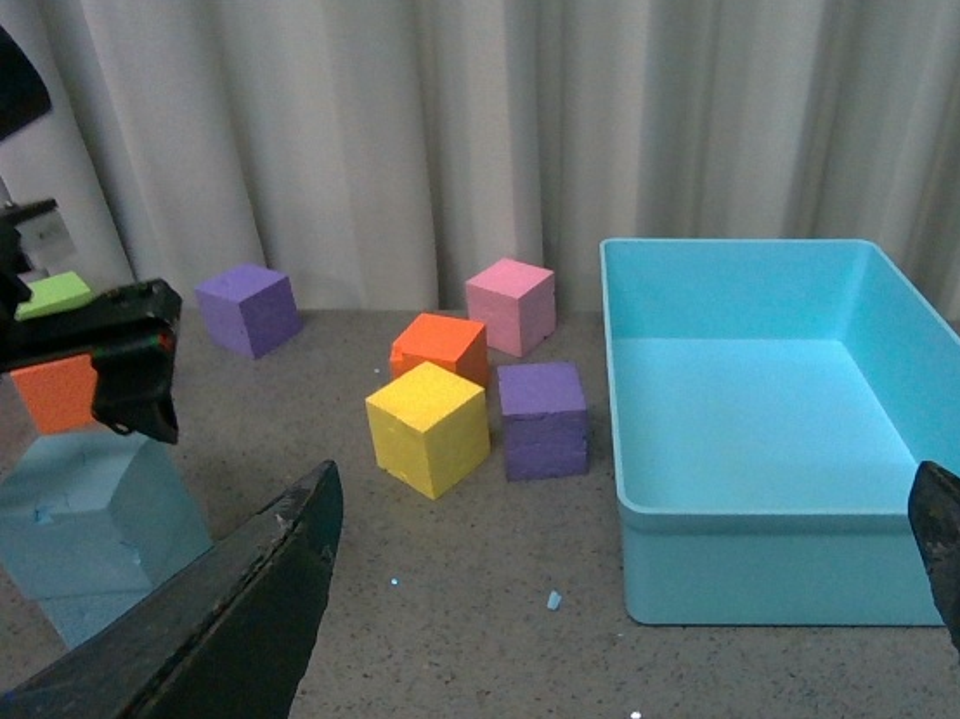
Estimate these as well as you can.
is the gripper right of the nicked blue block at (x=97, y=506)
yes
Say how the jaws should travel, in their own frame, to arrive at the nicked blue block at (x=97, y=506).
left: 212 mm; down: 152 mm; forward: 146 mm
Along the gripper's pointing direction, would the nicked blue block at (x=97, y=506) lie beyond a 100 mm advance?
yes
